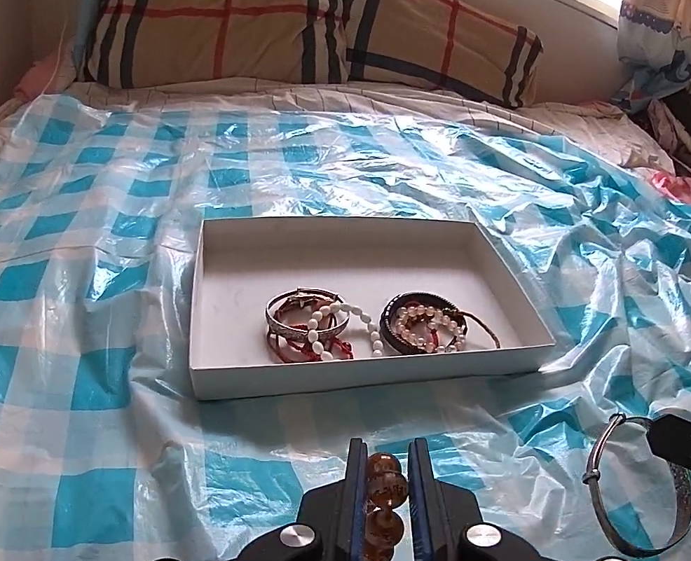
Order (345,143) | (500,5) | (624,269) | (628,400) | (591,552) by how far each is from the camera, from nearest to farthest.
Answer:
(591,552) → (628,400) → (624,269) → (345,143) → (500,5)

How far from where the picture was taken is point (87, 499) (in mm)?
198

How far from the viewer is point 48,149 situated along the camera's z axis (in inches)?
23.38

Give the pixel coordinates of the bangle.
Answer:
(615, 504)

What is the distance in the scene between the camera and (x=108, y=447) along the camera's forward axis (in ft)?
0.79

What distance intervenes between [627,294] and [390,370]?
359mm

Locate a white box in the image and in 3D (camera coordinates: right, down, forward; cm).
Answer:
(215, 306), at (-11.2, 2.0, 36.2)

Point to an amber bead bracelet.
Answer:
(384,482)

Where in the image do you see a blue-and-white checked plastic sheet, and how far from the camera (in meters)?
(33, 378), 0.262 meters

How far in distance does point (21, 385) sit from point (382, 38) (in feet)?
3.45

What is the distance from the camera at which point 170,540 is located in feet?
0.60

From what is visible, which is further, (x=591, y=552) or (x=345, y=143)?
(x=345, y=143)

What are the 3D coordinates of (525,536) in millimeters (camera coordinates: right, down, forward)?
(103, 146, 201)

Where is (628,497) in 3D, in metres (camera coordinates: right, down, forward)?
(0.207, 0.153, 0.236)

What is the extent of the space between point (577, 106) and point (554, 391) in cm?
119.8

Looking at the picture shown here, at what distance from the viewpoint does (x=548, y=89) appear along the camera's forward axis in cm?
118.6

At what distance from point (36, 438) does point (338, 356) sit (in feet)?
0.79

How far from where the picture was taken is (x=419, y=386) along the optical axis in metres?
0.32

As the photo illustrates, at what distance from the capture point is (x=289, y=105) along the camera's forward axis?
2.779 feet

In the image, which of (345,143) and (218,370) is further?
(345,143)

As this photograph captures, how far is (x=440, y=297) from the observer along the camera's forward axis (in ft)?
1.29
